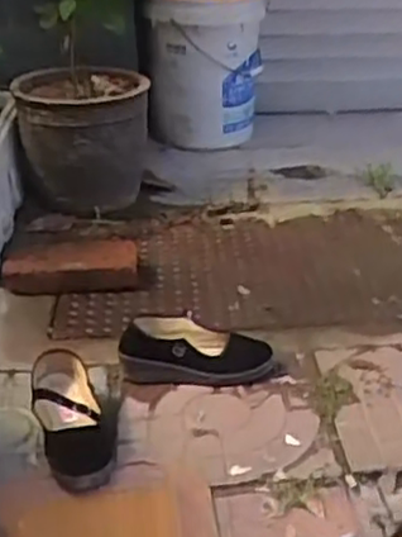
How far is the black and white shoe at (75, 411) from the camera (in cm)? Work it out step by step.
Edges: (71, 350), (71, 492)
True span across the line of sight ≈ 19.0 cm
Apparent span = 492 - 350 = 142 px
Focal length ≈ 810 px
Depth = focal length × true span / apparent span = 810 × 19.0 / 142 = 108.4 cm
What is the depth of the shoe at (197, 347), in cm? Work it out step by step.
Edges: (118, 349), (274, 353)
True span across the line of sight ≈ 23.9 cm
Apparent span = √((274 - 118)² + (353 - 349)²) = 156 px
Depth = focal length × true span / apparent span = 810 × 23.9 / 156 = 124.1 cm
